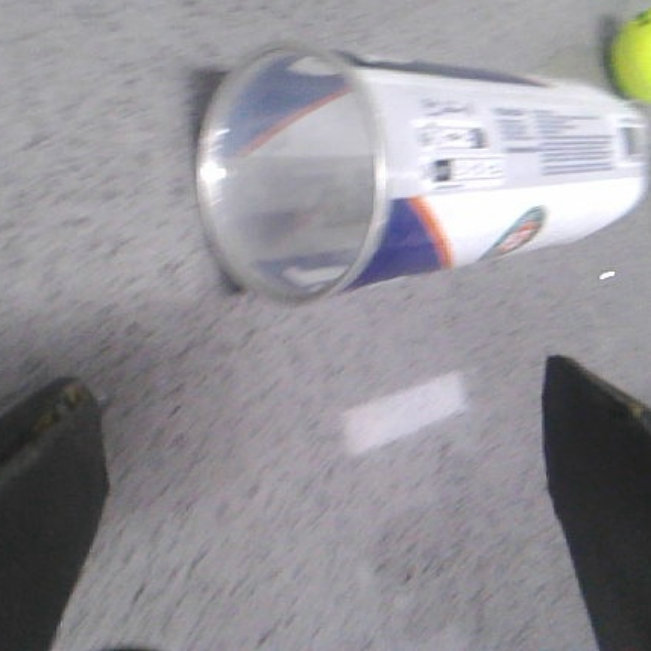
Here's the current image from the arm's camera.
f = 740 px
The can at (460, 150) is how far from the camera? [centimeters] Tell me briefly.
Looking through the camera, the can at (460, 150) is about 21.5cm away.

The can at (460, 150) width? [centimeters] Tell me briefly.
The physical width of the can at (460, 150) comes out to 6.5cm.

